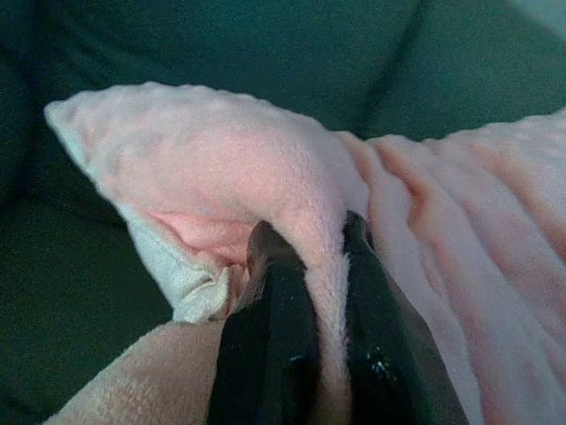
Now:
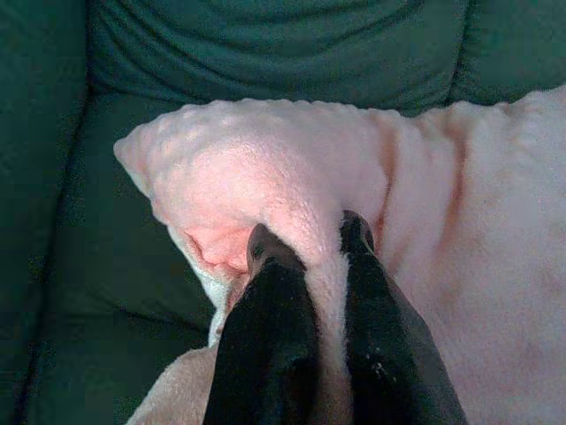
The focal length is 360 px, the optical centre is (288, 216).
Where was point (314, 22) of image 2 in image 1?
hidden
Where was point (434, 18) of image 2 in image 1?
hidden
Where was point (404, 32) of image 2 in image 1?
hidden
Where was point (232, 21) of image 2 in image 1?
hidden
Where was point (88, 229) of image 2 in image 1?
out of view
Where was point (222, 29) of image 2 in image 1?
hidden
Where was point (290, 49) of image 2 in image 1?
hidden
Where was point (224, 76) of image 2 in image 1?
hidden
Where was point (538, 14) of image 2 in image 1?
hidden
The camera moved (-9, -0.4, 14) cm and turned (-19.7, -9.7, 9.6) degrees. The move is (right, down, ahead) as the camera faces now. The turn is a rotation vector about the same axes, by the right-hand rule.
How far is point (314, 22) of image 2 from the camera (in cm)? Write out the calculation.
Same point in image 1: hidden, so can't triangulate
Depth ≈ 37.7 cm
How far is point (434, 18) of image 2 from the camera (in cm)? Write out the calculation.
Same point in image 1: hidden, so can't triangulate
Depth ≈ 43.9 cm
